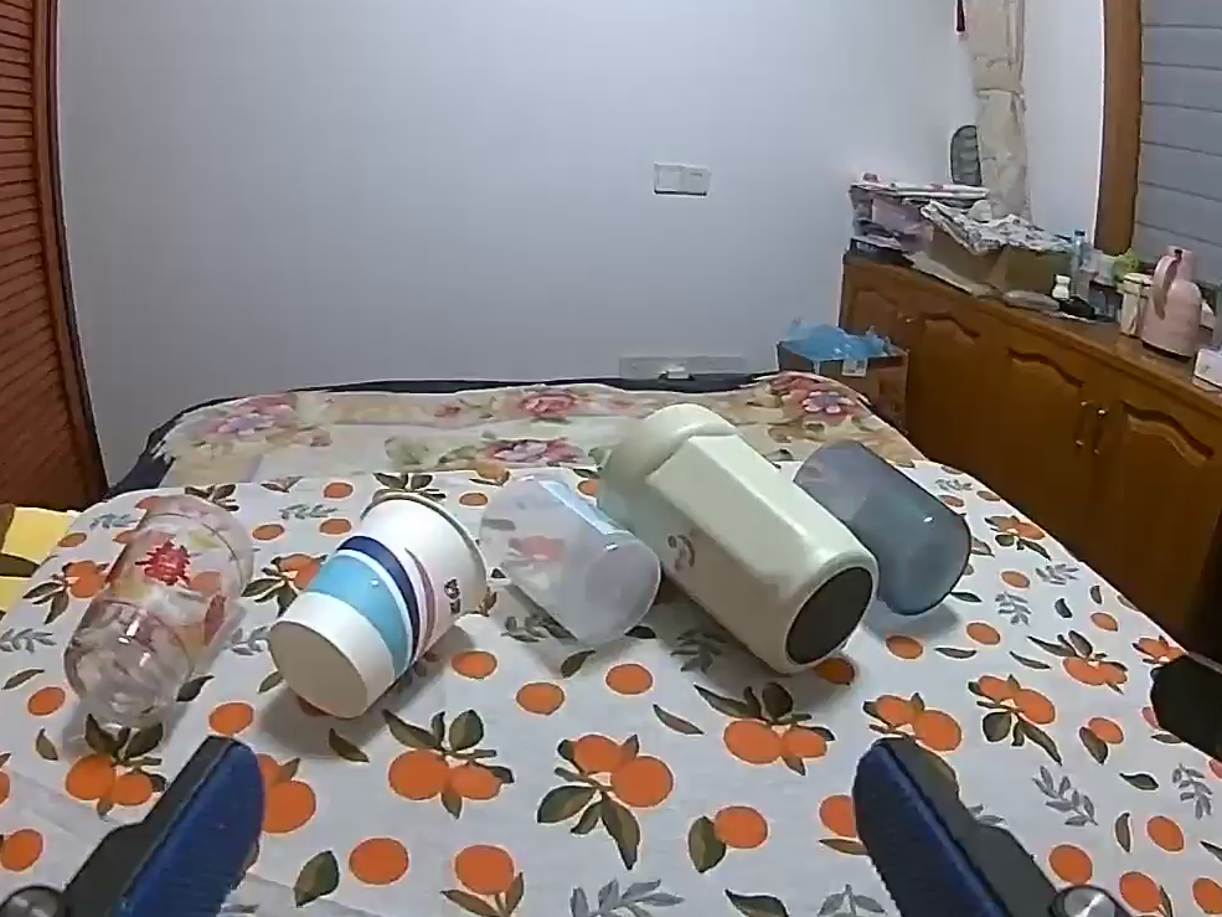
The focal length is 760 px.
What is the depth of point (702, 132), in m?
2.06
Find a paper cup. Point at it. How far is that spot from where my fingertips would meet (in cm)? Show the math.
Where the fingertips would meet: pixel (561, 732), depth ≈ 13.1 cm
Paper cup: pixel (406, 573), depth ≈ 31.1 cm
Forward = object depth - fingertip depth = 31.1 - 13.1 = 18.0 cm
Right of the fingertips ≈ -6.4 cm
Down from the fingertips ≈ -1.8 cm
Distance = √(forward² + right² + down²) = √(18.0² + (-6.4)² + (-1.8)²) = 19.2 cm
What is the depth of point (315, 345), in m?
2.18
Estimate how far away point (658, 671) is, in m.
0.34
